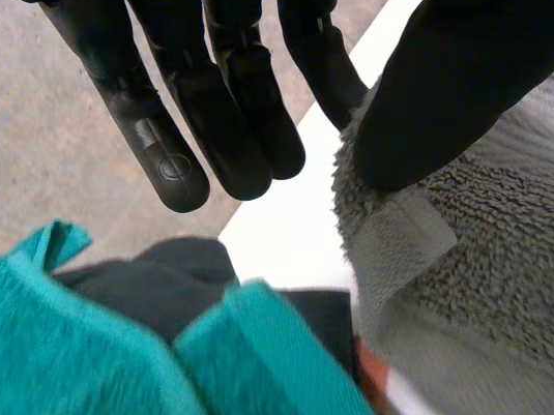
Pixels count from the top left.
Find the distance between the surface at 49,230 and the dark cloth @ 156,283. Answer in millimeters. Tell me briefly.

Estimated: 153 mm.

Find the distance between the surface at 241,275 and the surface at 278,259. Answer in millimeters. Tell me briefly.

Estimated: 64 mm.

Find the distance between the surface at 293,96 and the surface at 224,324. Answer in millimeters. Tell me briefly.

Estimated: 466 mm.

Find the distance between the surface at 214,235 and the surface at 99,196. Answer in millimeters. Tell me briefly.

Estimated: 154 mm.

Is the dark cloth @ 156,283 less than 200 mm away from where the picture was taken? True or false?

true

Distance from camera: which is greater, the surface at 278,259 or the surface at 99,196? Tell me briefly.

It's the surface at 99,196.

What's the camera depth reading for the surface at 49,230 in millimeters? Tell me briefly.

About 271 mm from the camera.

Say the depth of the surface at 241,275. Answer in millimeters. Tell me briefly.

About 409 mm from the camera.

